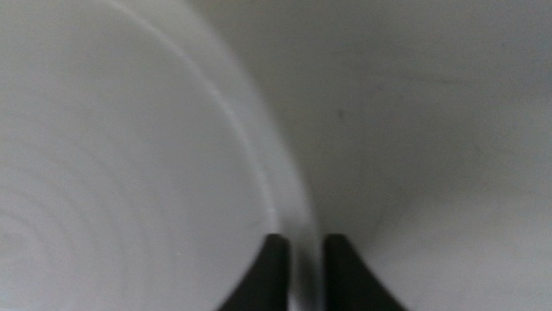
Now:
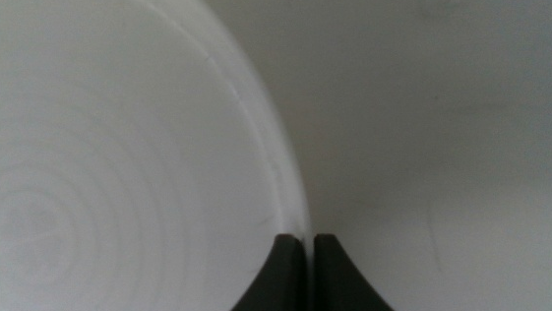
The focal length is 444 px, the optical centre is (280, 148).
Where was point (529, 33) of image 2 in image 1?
out of view
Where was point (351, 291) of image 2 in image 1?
on the gripper
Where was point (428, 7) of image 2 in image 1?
out of view
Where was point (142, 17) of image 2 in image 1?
out of view
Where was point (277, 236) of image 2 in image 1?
on the gripper
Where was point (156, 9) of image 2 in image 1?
out of view
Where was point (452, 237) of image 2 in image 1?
out of view
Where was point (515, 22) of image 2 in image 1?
out of view
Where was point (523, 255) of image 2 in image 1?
out of view
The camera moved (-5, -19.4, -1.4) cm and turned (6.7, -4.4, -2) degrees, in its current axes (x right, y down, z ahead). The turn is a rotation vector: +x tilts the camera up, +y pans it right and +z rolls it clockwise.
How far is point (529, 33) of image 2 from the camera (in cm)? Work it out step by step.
Same point in image 1: out of view, so can't triangulate
Estimated depth ≈ 13.0 cm
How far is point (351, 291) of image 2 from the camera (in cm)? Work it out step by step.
Same point in image 1: it moves with the camera, so can't triangulate
Estimated depth ≈ 8.8 cm
